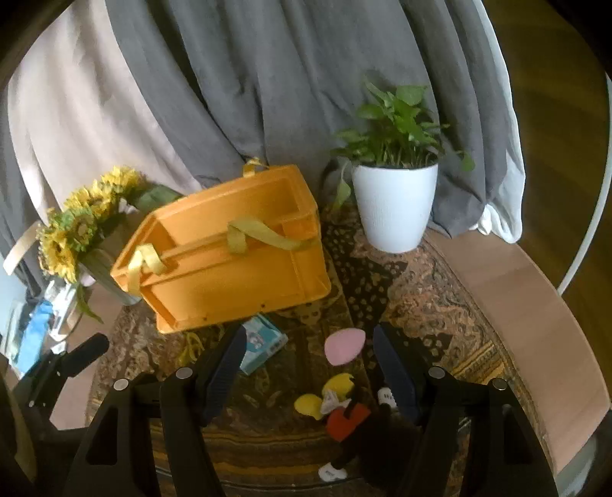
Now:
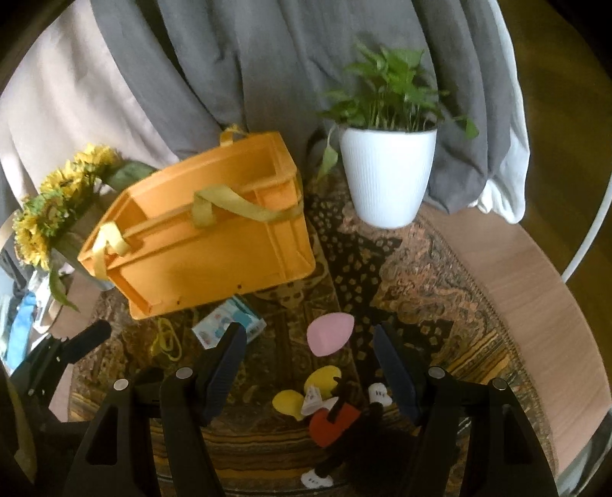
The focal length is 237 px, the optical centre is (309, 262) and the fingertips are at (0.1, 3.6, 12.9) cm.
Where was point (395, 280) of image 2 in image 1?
[401, 299]
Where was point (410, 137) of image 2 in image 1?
[413, 172]
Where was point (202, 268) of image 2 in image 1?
[228, 288]
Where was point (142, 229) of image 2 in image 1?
[179, 253]
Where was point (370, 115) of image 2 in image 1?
[379, 151]
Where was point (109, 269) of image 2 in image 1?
[142, 286]
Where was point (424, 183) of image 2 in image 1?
[426, 212]
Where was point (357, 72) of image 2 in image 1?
[368, 116]
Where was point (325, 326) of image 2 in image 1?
[340, 340]
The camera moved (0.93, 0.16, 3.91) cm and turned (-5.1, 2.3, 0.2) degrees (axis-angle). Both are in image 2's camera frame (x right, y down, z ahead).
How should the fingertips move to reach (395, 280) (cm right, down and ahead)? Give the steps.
In image 1: (401, 299)
Lens distortion: small
Without the rotation = (401, 299) rotated by (5.1, -2.3, -0.2) degrees = (389, 277)
Shift in x = 389 - 395 = -6 px, too small to triangulate
Estimated depth ≈ 27.8 cm
Right of the camera ≈ 10.6 cm
Down from the camera ≈ 2.1 cm
Offset = (right, down, depth) - fingertips = (10.6, 2.1, 27.8) - (0.1, 3.6, 12.9) = (10.5, -1.5, 14.9) cm
Would the fingertips close on that exact spot? no
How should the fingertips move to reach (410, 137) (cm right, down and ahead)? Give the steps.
In image 1: (413, 172)
Lens distortion: too large to triangulate
Estimated depth ≈ 22.3 cm
Right of the camera ≈ 11.4 cm
Down from the camera ≈ -14.3 cm
Offset = (right, down, depth) - fingertips = (11.4, -14.3, 22.3) - (0.1, 3.6, 12.9) = (11.3, -17.9, 9.4) cm
Would the fingertips close on that exact spot? no
